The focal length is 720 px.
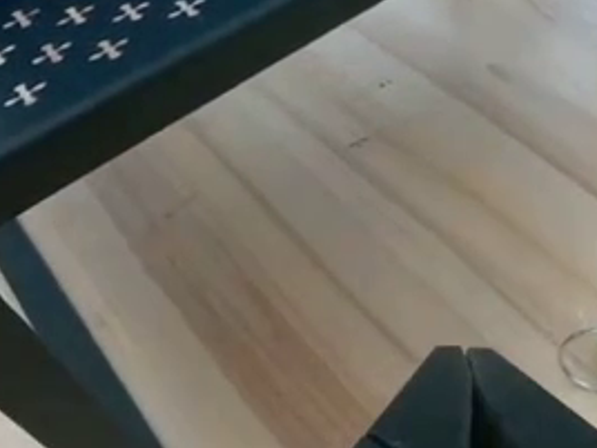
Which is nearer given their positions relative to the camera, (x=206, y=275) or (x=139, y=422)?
(x=139, y=422)

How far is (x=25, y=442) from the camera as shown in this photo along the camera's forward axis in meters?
0.248

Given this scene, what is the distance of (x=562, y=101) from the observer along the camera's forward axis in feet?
0.963

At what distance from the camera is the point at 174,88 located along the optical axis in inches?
5.20

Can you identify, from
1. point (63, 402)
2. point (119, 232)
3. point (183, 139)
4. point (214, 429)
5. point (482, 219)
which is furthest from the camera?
point (183, 139)

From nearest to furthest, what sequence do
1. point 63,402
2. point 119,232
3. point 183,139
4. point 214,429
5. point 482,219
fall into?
point 63,402, point 214,429, point 482,219, point 119,232, point 183,139

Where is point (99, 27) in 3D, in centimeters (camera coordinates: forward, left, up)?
(14.0, 3.6, 3.6)

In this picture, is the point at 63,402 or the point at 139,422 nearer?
the point at 63,402

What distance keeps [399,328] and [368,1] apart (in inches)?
5.05

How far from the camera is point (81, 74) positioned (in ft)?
0.432

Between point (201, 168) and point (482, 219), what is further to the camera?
point (201, 168)

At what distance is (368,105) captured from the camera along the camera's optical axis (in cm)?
31.6

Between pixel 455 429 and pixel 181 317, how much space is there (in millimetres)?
200

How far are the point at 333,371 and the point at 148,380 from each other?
0.064 m

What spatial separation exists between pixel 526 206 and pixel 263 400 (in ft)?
0.389

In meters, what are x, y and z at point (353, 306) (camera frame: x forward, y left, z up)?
(0.253, -0.020, -0.029)

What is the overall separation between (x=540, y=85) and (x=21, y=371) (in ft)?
0.774

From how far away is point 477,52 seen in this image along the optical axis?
0.324m

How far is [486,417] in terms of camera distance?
8.0cm

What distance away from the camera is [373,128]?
307mm

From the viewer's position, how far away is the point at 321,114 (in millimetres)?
319

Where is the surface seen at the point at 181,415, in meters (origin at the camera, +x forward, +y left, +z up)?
(0.241, 0.037, -0.063)

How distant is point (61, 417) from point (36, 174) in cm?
6.5
